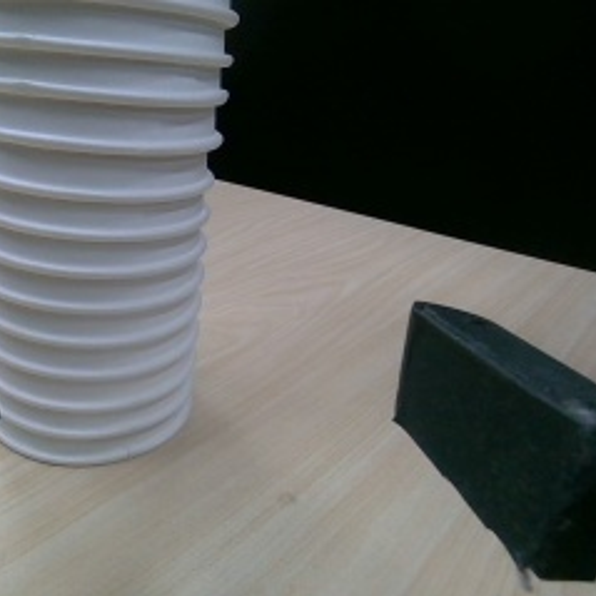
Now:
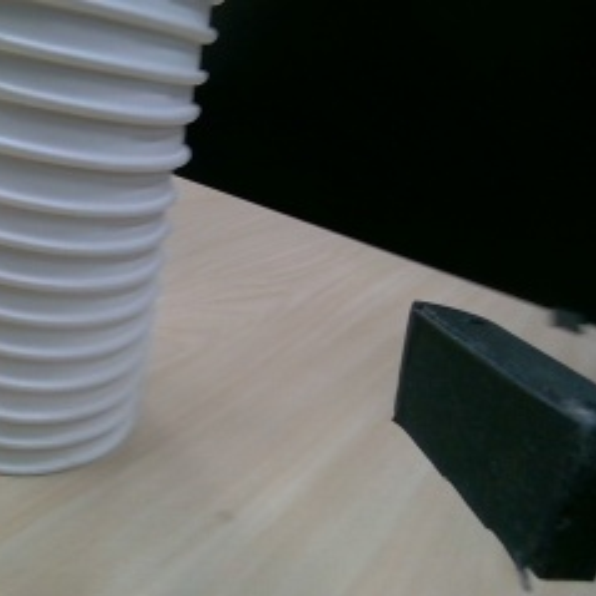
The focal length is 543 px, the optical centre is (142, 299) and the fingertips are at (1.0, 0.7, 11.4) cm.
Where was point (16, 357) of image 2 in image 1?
[66, 347]
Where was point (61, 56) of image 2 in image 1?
[88, 48]
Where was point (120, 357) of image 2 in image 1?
[171, 344]
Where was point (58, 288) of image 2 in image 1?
[102, 275]
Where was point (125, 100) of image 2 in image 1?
[154, 86]
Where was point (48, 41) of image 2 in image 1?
[76, 36]
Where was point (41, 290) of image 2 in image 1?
[85, 279]
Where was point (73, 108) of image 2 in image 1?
[103, 98]
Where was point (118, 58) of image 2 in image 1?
[143, 45]
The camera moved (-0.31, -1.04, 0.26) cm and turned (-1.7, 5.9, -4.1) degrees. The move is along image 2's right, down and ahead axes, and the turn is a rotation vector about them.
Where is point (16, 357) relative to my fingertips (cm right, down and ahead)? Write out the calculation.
Same point in image 1: (66, 347)
Lens distortion: small
Corrected for the turn = (66, 347) rotated by (1.7, -5.9, 4.1) degrees = (5, 324)
Disparity in y = 324 − 357 = -33 px
Pixels from centre = 324 − 299 = 25 px
Depth = (focal length × move down − pixels from centre × move ahead) ÷ disparity = (543 × (-1.04) − 25 × 0.26) ÷ (-33) = (-564.72 − 6.5) ÷ (-33) = -571.22 ÷ (-33) = 17.3 cm
Right of the camera = (x − centre x) × depth ÷ focal length = (16 − 142) × 17.3 ÷ 543 = -4.0 cm
Down from the camera = (y − centre y) × depth ÷ focal length = (357 − 299) × 17.3 ÷ 543 = 1.8 cm
From the fingertips = (right, down, depth) − fingertips = (-4.0, 1.8, 17.3) − (1.0, 0.7, 11.4) = (-5.0, 1.1, 5.9) cm
Between the fingers? no
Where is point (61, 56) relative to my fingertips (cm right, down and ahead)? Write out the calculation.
Same point in image 1: (88, 48)
Lens distortion: small
Corrected for the turn = (88, 48) rotated by (1.7, -5.9, 4.1) degrees = (49, 19)
Disparity in y = 19 − 56 = -37 px
Pixels from centre = 19 − 299 = -280 px
Depth = (focal length × move down − pixels from centre × move ahead) ÷ disparity = (543 × (-1.04) − (-280) × 0.26) ÷ (-37) = (-564.72 − (-72.8)) ÷ (-37) = -491.92 ÷ (-37) = 13.3 cm
Right of the camera = (x − centre x) × depth ÷ focal length = (61 − 142) × 13.3 ÷ 543 = -2.0 cm
Down from the camera = (y − centre y) × depth ÷ focal length = (56 − 299) × 13.3 ÷ 543 = -6.0 cm
From the fingertips = (right, down, depth) − fingertips = (-2.0, -6.0, 13.3) − (1.0, 0.7, 11.4) = (-3.0, -6.7, 1.9) cm
Between the fingers? no
